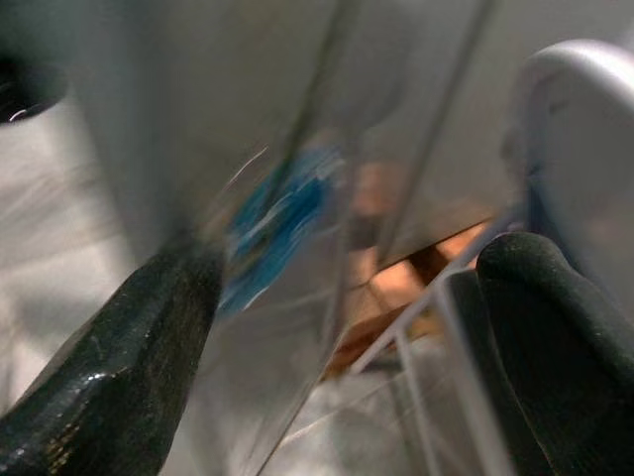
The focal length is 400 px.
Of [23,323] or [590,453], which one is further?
[23,323]

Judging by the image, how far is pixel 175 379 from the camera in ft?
0.24

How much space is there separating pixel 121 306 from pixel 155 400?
1.6 cm

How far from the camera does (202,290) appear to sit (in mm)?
83

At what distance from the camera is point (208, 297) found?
0.09m

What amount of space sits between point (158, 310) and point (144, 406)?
1.5 cm

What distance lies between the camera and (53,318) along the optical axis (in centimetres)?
87.1

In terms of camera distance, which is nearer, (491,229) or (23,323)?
(491,229)

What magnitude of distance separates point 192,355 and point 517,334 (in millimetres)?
67

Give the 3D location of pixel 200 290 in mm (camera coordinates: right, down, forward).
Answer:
(-23, 12, 82)

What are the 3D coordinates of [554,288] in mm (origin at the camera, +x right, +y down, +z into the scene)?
(45, 10, 74)

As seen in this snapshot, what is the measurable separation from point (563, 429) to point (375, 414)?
84.9 centimetres

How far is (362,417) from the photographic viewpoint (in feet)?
2.72

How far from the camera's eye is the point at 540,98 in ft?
1.03

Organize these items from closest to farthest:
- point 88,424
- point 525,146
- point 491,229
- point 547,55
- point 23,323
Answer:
point 88,424 < point 547,55 < point 525,146 < point 491,229 < point 23,323

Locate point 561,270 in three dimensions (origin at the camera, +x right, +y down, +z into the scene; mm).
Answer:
(49, 8, 78)

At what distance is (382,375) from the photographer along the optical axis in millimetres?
889

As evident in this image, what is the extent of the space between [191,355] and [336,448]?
0.82 meters

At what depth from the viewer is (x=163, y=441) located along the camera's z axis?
69 millimetres

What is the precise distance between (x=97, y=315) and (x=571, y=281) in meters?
0.09

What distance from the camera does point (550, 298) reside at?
0.243 ft

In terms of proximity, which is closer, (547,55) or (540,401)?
(540,401)

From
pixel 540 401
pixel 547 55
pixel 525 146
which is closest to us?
pixel 540 401
